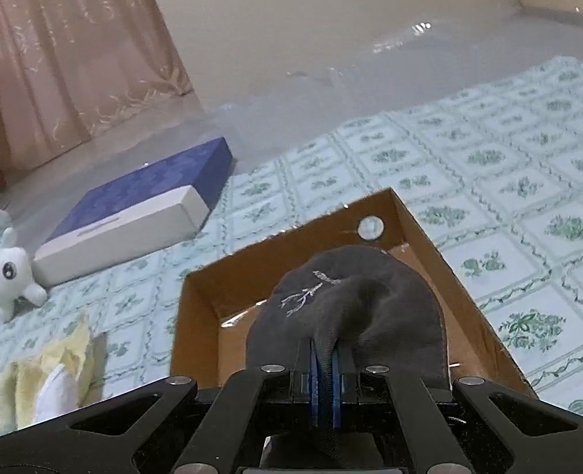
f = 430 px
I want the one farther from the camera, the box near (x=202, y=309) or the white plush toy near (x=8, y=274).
Farther: the white plush toy
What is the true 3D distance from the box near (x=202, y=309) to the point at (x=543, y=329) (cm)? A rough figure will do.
Around 30cm.
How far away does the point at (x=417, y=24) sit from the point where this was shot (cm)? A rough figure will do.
The point at (x=417, y=24) sits about 118cm away.
